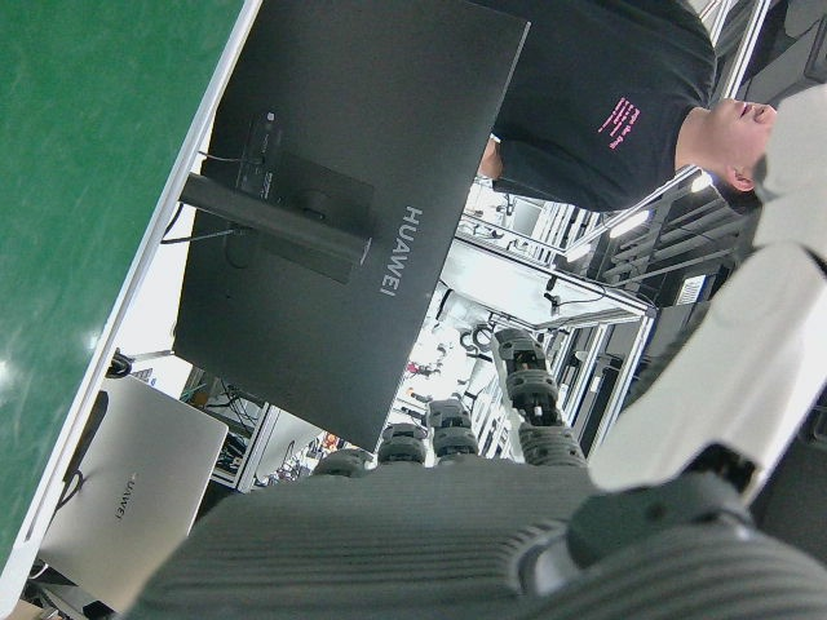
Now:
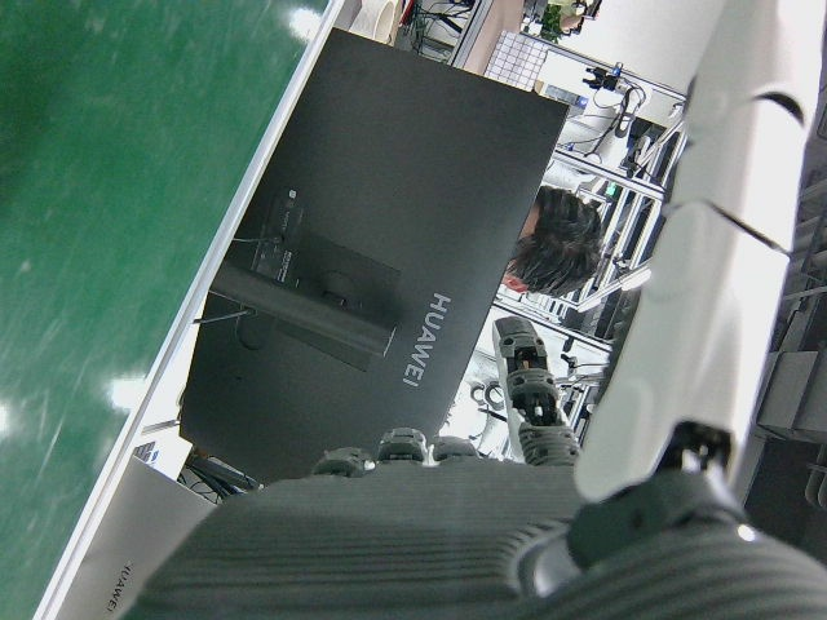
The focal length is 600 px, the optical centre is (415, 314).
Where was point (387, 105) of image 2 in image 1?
[356, 25]
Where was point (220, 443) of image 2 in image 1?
[215, 362]
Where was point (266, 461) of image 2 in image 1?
[257, 375]
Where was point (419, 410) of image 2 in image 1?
[397, 319]
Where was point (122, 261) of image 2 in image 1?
[117, 116]
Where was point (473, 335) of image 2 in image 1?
[444, 245]
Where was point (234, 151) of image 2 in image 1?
[207, 34]
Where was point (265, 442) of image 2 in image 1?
[255, 357]
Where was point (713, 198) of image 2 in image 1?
moved
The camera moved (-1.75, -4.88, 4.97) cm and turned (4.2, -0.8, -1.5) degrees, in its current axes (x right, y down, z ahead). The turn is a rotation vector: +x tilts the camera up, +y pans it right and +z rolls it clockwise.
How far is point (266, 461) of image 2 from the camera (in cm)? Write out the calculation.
Same point in image 1: (257, 375)
Lens distortion: small
Without the rotation = (257, 375) rotated by (-4.2, 0.8, 1.5) degrees = (262, 415)
Disparity in y = 415 - 461 = -46 px
Pixels from centre = 415 - 314 = 101 px
Depth = (focal length * move down - pixels from centre * move ahead) / disparity = (600 * (-4.88) - 101 * 4.97) / (-46) = (-2928 - 501.97) / (-46) = -3429.97 / (-46) = 74.6 cm
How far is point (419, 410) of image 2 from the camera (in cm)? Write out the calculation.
Same point in image 1: (397, 319)
Lens distortion: small
Without the rotation = (397, 319) rotated by (-4.2, 0.8, 1.5) degrees = (405, 363)
Disparity in y = 363 - 410 = -47 px
Pixels from centre = 363 - 314 = 49 px
Depth = (focal length * move down - pixels from centre * move ahead) / disparity = (600 * (-4.88) - 49 * 4.97) / (-47) = (-2928 - 243.53) / (-47) = -3171.53 / (-47) = 67.5 cm
